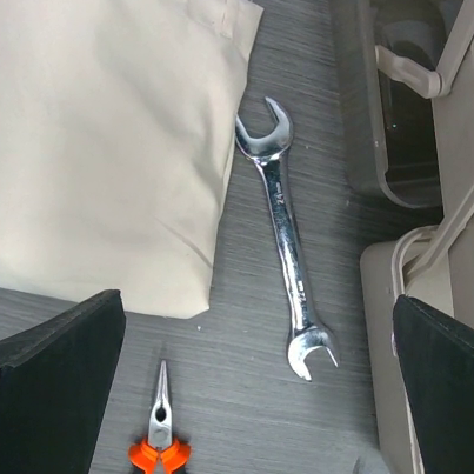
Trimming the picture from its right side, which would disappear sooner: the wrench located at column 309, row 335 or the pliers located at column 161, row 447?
The wrench.

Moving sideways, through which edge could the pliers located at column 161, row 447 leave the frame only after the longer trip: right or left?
Right.

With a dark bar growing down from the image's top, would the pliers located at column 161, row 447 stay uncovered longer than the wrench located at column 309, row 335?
Yes.

